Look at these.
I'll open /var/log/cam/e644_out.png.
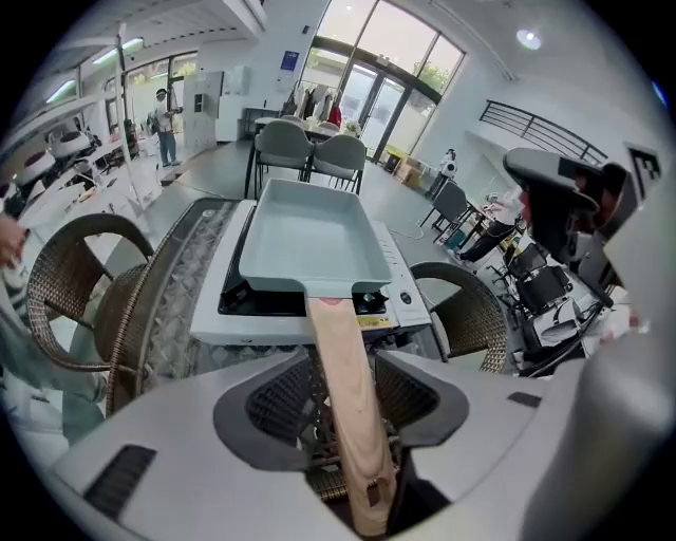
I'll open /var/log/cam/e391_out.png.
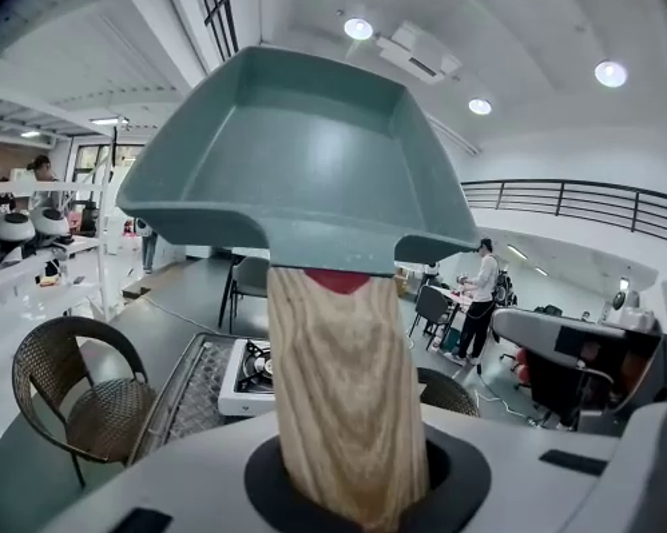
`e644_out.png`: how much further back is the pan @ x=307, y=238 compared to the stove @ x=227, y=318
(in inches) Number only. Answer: 3.7
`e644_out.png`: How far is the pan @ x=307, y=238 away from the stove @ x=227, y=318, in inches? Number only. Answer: 6.2
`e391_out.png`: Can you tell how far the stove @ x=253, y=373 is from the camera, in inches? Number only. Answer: 19.5
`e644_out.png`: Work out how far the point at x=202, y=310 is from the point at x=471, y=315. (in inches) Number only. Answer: 33.0
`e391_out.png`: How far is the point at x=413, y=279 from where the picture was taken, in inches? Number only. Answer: 203.8
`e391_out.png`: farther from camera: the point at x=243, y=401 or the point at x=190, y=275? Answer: point at x=190, y=275
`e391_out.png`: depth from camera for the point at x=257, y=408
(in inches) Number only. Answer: 16.1
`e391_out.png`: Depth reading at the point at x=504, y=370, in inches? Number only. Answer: 79.4
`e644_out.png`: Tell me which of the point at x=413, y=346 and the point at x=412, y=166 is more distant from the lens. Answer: point at x=412, y=166
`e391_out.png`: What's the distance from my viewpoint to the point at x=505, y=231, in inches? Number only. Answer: 143.5
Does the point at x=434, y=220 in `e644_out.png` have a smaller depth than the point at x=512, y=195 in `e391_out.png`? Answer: Yes.
